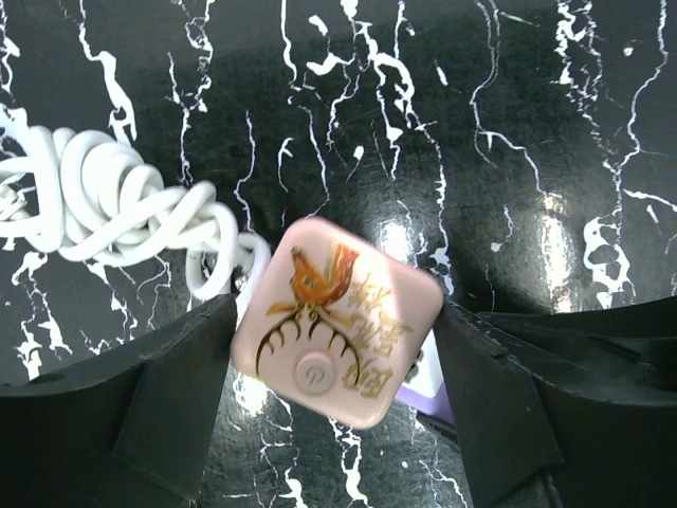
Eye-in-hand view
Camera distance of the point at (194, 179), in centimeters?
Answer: ~21 cm
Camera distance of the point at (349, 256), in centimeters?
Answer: ~13 cm
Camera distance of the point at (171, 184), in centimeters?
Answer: ~21 cm
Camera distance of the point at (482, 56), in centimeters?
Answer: ~22 cm
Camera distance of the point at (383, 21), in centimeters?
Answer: ~21 cm
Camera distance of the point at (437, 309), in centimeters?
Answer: ~13 cm
